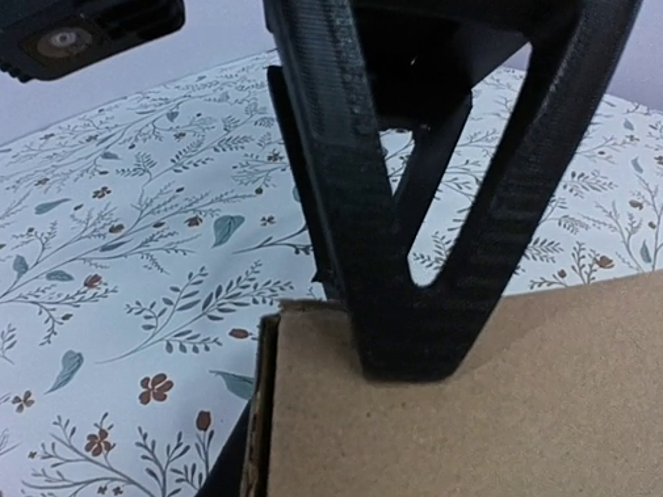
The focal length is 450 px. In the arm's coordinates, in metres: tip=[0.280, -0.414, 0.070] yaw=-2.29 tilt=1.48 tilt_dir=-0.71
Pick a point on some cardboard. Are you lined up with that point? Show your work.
Cardboard: pixel (582, 403)
Where the gripper would land if it went straight down: (298, 418)
Gap right in the image ~ 0.049 m
Gap up in the image ~ -0.021 m (measured in the arm's xy plane; from this camera angle, the point appears above the landing spot)
Image right, in the arm's axes = (cos(yaw), sin(yaw)) = (cos(-2.29), sin(-2.29)) = (-0.659, -0.752)
Image up, in the arm's axes = (-sin(yaw), cos(yaw)) = (0.752, -0.659)
Move = gap right * image right + gap up * image up = 0.049 * (-0.659, -0.752) + (-0.021) * (0.752, -0.659) = (-0.048, -0.023) m
Target = tip + move = (0.280, -0.414) + (-0.048, -0.023) = (0.232, -0.437) m
Length of the move = sqrt((-0.048)**2 + (-0.023)**2) = 0.053 m
Lined up (within 0.02 m)? 0.053 >= 0.02, so no
